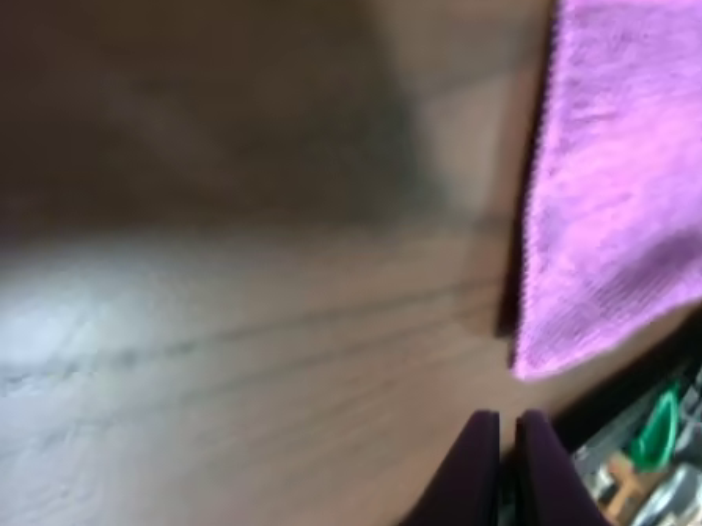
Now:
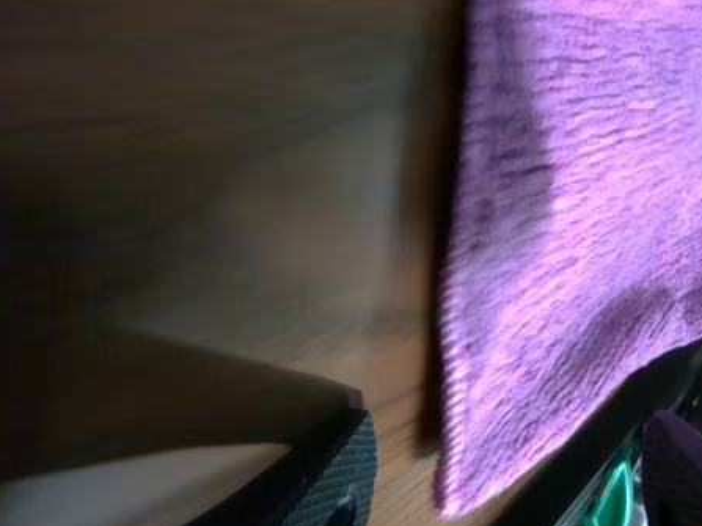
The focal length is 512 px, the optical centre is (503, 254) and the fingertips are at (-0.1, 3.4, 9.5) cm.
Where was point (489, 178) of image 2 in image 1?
[563, 121]
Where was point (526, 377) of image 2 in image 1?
[583, 285]
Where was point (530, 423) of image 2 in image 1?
[582, 320]
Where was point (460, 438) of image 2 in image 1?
[530, 319]
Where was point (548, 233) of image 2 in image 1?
[608, 170]
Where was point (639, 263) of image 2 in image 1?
[694, 208]
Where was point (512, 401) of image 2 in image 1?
[570, 301]
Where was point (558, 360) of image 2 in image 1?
[610, 278]
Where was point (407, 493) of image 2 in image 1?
[488, 361]
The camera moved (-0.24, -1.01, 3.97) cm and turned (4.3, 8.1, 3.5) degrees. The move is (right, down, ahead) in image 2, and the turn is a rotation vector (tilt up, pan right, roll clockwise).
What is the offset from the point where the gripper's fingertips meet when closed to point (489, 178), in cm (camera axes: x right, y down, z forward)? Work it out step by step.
Match in image 1: (563, 121)
Lens distortion: small, but the parallax is too slight for a reliable depth
Depth ~ 9.4 cm
Right of the camera = (x - centre x) * depth / focal length = (489 - 503) * 9.4 / 512 = -0.3 cm
Down from the camera = (y - centre y) * depth / focal length = (178 - 254) * 9.4 / 512 = -1.4 cm
From the fingertips = (right, down, depth) - fingertips = (-0.3, -1.4, 9.4) - (-0.1, 3.4, 9.5) = (-0.2, -4.8, -0.1) cm
Between the fingers? no
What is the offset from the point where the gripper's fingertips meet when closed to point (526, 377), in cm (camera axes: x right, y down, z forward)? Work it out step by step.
Match in image 1: (583, 285)
Lens distortion: small
Corrected for the turn = (583, 285) rotated by (-4.3, -8.1, -3.5) degrees = (513, 321)
Disparity in y = 321 - 377 = -56 px
Pixels from centre = 321 - 254 = 67 px
Depth = (focal length * move down - pixels from centre * move ahead) / disparity = (512 * (-1.01) - 67 * 3.97) / (-56) = (-517.12 - 265.99) / (-56) = -783.11 / (-56) = 14.0 cm
Right of the camera = (x - centre x) * depth / focal length = (526 - 503) * 14.0 / 512 = 0.6 cm
Down from the camera = (y - centre y) * depth / focal length = (377 - 254) * 14.0 / 512 = 3.4 cm
From the fingertips = (right, down, depth) - fingertips = (0.6, 3.4, 14.0) - (-0.1, 3.4, 9.5) = (0.7, 0.0, 4.5) cm
Between the fingers? no
